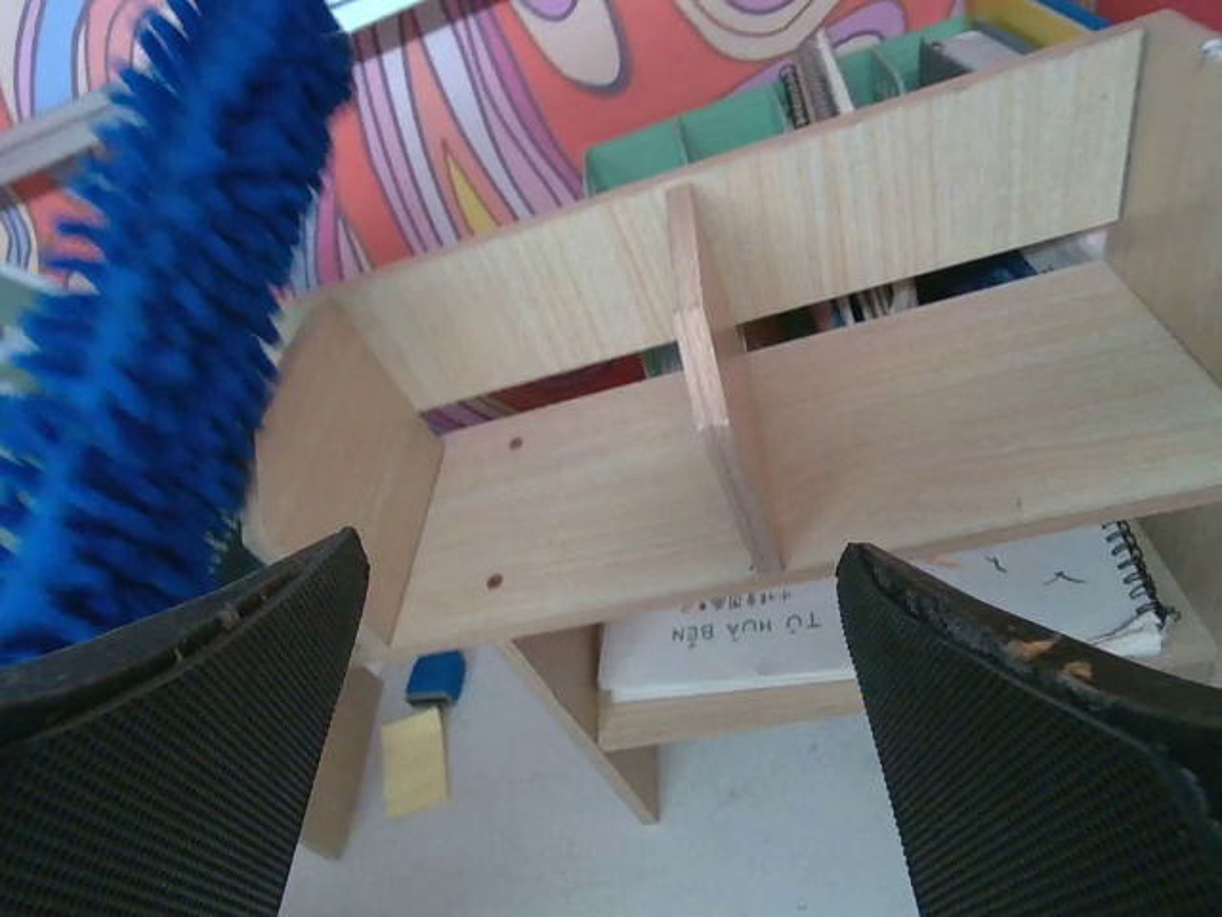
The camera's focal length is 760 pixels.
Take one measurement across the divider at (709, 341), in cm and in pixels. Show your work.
True size ≈ 17.0 cm
Opposite edges: (676, 186), (760, 572)
Size in the image = √((760 - 676)² + (572 - 186)²) = 395 px
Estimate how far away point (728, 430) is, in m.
0.256
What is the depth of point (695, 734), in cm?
41.7
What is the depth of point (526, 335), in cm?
39.2
